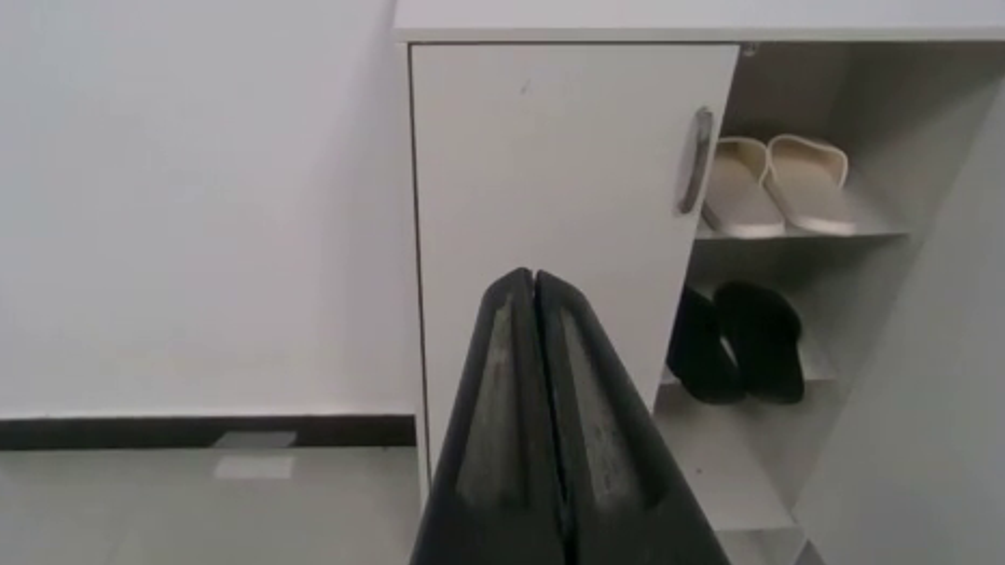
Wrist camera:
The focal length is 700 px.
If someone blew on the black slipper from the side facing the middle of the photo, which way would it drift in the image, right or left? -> Right
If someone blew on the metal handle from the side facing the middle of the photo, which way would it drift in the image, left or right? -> Right
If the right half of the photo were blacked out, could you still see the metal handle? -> No
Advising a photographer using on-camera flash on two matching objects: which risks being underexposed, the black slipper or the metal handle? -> The black slipper
